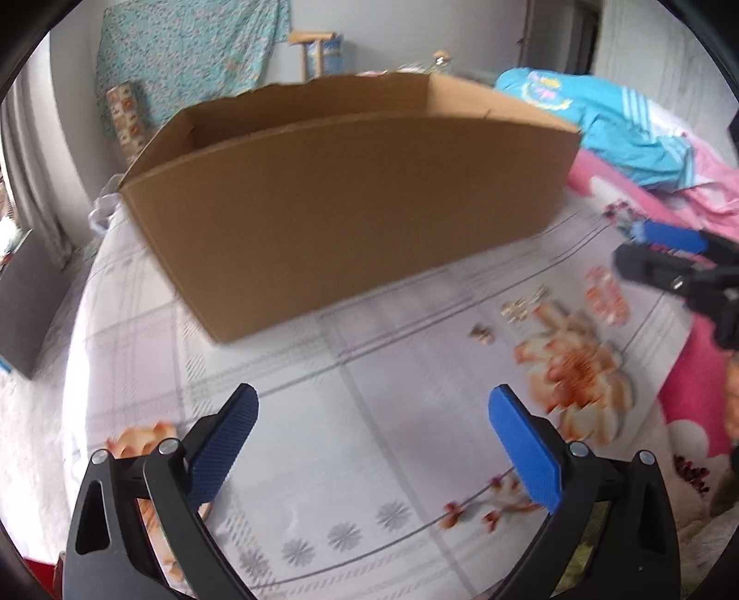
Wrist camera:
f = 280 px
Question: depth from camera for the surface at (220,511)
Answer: 10 centimeters.

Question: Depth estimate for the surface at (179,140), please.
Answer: 15 centimeters.

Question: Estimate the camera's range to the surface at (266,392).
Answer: 14 centimeters.

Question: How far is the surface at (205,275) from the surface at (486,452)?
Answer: 16 centimeters.

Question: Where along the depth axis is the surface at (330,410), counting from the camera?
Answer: 14 centimeters.

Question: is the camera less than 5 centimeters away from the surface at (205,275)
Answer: No.

